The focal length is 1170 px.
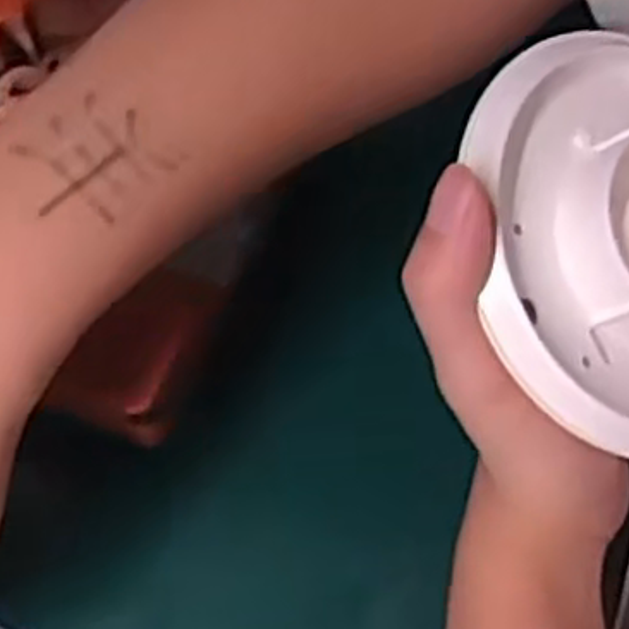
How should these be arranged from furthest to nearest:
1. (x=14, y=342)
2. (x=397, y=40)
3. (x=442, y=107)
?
(x=442, y=107)
(x=397, y=40)
(x=14, y=342)

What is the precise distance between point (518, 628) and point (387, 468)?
0.08 metres

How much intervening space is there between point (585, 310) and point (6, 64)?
23.2 cm

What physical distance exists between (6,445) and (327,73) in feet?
0.42

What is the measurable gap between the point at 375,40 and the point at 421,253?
6.1 cm

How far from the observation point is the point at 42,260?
0.960 feet

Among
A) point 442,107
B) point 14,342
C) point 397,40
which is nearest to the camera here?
point 14,342

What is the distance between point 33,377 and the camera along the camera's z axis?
298mm

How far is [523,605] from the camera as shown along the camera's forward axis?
1.100ft

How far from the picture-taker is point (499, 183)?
0.32 meters

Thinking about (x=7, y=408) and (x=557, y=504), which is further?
(x=557, y=504)

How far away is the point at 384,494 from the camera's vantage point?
0.39 meters

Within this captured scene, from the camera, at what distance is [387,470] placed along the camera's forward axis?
395 mm

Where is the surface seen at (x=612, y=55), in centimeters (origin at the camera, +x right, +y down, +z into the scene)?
(8.9, -7.7, 35.4)

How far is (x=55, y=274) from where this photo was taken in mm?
293

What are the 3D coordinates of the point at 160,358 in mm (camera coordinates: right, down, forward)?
(-47, 14, 363)

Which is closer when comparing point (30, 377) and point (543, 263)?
point (30, 377)

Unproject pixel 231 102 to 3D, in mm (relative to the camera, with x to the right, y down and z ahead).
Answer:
(-21, -54, 308)

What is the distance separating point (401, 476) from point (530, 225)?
0.11 metres

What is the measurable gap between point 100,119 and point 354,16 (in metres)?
0.07

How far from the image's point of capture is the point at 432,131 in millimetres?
377

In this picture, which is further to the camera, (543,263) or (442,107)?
(442,107)

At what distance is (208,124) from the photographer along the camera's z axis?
306mm
